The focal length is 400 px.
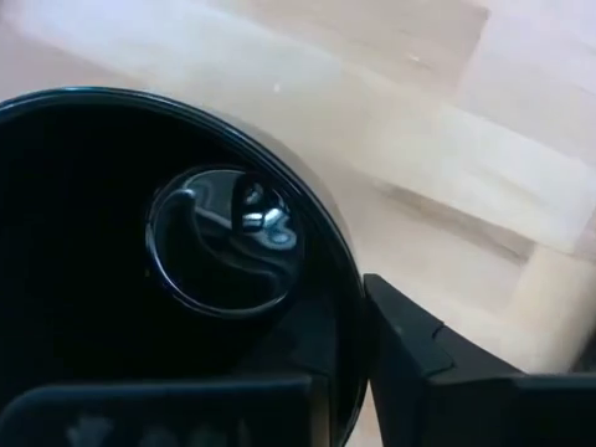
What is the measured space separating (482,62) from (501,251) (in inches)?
3.77

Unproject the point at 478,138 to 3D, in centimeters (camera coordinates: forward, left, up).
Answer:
(19.7, -9.0, 4.3)

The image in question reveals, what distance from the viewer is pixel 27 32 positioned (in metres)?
0.203

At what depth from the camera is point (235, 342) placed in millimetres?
173

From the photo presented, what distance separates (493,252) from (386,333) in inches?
6.11

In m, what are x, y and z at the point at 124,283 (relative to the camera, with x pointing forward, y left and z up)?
(0.169, 0.071, -0.025)

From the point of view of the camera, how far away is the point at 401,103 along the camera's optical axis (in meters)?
0.197

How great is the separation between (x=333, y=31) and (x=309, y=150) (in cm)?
5.8

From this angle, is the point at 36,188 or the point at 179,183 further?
the point at 179,183

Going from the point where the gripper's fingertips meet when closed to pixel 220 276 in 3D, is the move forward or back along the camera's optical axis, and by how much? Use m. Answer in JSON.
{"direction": "forward", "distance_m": 0.075}

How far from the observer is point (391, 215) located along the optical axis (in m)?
0.207

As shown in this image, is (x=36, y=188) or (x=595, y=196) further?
(x=595, y=196)

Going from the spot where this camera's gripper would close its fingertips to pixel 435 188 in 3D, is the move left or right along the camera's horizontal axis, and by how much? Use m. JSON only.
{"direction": "right", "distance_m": 0.054}

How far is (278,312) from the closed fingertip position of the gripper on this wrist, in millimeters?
82

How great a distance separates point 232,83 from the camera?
7.90 inches

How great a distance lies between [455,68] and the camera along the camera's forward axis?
0.629 ft

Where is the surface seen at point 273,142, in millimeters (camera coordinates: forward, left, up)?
(200, 12, 40)

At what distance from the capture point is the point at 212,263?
0.183 metres

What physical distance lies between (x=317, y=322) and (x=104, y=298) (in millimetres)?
115

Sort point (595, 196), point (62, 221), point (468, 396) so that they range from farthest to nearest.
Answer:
1. point (595, 196)
2. point (62, 221)
3. point (468, 396)

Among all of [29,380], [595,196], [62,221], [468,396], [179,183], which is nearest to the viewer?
[468,396]

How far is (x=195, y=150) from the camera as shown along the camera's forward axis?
0.544ft

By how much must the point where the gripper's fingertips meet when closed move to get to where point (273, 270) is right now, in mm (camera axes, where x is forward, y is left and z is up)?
(74, 27, -2)

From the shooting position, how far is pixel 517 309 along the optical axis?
0.212m

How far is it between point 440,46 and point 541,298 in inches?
5.59

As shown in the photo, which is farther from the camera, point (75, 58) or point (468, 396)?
point (75, 58)

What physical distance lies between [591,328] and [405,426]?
0.660 feet
